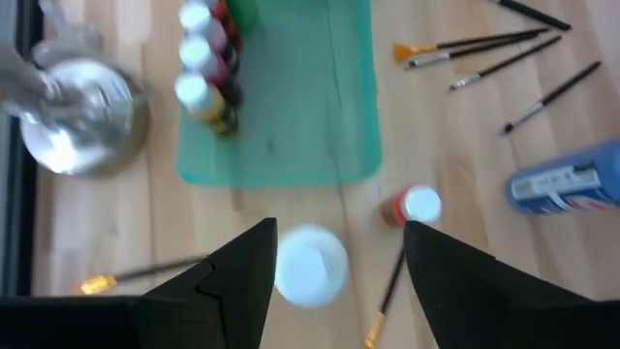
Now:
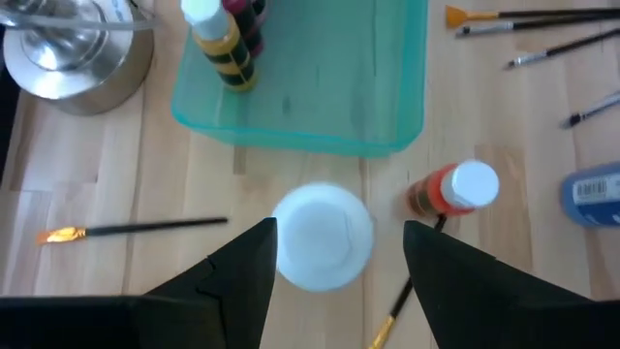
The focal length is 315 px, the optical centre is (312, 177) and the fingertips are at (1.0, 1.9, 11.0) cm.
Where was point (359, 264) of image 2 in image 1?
[339, 281]
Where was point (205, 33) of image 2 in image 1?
[197, 108]
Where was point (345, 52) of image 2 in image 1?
[314, 96]
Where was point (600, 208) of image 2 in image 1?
[532, 202]
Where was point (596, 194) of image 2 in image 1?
[527, 191]
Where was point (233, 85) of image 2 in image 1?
[223, 137]
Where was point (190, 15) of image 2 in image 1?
[182, 97]
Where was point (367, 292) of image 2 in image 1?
[359, 294]
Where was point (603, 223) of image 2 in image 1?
[538, 213]
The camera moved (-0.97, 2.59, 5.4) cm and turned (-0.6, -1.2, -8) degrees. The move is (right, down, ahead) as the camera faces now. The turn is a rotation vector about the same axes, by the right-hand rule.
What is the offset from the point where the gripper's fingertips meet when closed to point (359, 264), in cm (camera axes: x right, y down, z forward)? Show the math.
In image 1: (339, 281)
Lens distortion: small
Without the rotation = (339, 281) rotated by (0.6, 1.2, 8) degrees = (331, 281)
Shift in x = 331 − 359 = -28 px
Pixels from centre = 331 − 312 = 19 px
Depth = (focal length × move right − pixels from centre × move ahead) ÷ shift = (315 × (-0.97) − 19 × 5.4) ÷ (-28) = (-305.55 − 102.6) ÷ (-28) = -408.15 ÷ (-28) = 14.6 cm
Right of the camera = (x − centre x) × depth ÷ focal length = (359 − 312) × 14.6 ÷ 315 = 2.2 cm
Down from the camera = (y − centre y) × depth ÷ focal length = (264 − 177) × 14.6 ÷ 315 = 4.0 cm
Offset = (right, down, depth) − fingertips = (2.2, 4.0, 14.6) − (1.0, 1.9, 11.0) = (1.2, 2.1, 3.6) cm
Would the fingertips close on that exact spot? no
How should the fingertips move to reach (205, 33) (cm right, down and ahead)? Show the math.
In image 1: (197, 108)
Lens distortion: small
Without the rotation = (197, 108) rotated by (0.6, 1.2, 8) degrees = (215, 90)
Shift in y = 90 − 33 = 57 px
Pixels from centre = 90 − 177 = -87 px
Depth = (focal length × move down − pixels from centre × move ahead) ÷ shift = (315 × 2.59 − (-87) × 5.4) ÷ 57 = (815.85 − (-469.8)) ÷ 57 = 1285.65 ÷ 57 = 22.6 cm
Right of the camera ≈ -7.8 cm
Down from the camera ≈ -10.5 cm
Offset = (right, down, depth) − fingertips = (-7.8, -10.5, 22.6) − (1.0, 1.9, 11.0) = (-8.8, -12.4, 11.6) cm
Would the fingertips close on that exact spot? no
